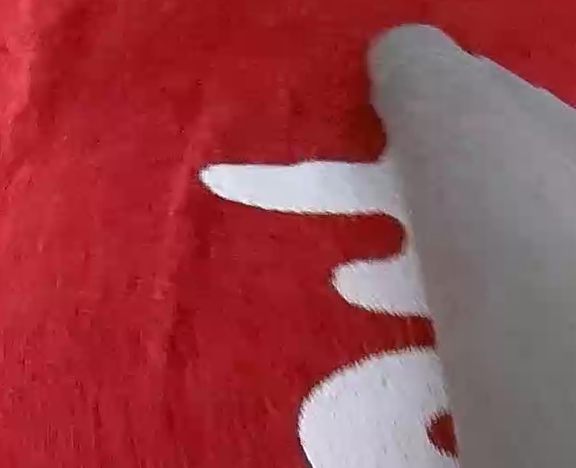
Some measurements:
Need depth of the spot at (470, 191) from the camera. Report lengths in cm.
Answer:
18.9 cm
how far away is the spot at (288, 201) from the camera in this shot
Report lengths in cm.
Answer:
21.2 cm
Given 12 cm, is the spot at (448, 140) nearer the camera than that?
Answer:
no
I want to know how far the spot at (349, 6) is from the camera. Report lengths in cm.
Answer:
20.9 cm
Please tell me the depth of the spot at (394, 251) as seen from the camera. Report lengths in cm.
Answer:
19.7 cm
